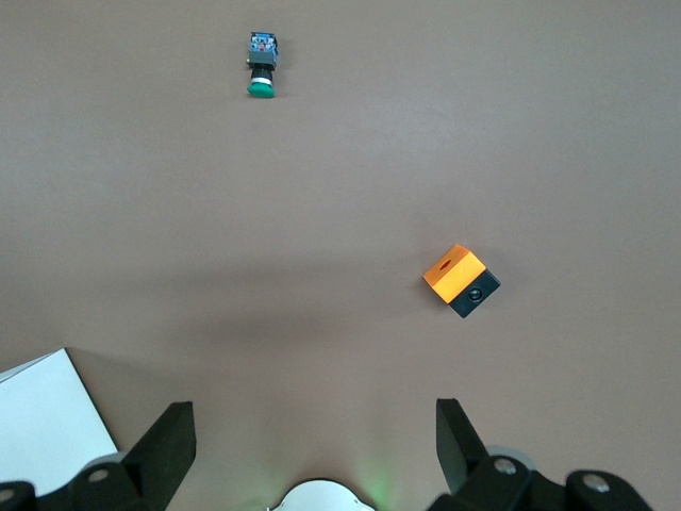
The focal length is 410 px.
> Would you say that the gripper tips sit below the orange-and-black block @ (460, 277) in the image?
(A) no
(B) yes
B
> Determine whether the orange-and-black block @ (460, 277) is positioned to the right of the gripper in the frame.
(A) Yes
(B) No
A
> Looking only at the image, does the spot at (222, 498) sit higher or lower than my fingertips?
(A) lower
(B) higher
A
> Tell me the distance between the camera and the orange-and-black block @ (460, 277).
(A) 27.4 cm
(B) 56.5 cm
B
